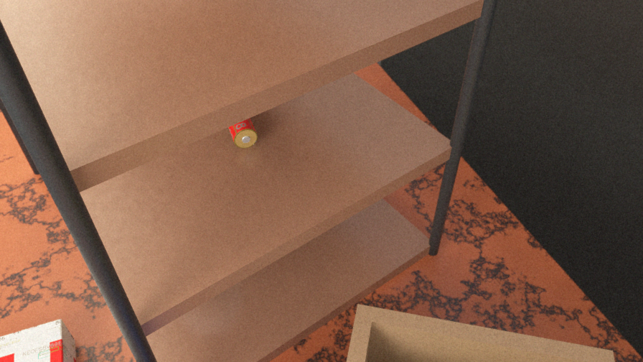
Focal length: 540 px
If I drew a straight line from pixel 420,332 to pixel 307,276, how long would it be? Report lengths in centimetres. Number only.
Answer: 14.6
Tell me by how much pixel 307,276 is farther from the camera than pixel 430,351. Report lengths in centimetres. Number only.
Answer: 9.2
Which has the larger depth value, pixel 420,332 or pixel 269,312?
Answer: pixel 269,312
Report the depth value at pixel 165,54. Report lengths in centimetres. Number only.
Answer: 32.4
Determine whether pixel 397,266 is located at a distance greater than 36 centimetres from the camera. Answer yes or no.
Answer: Yes.
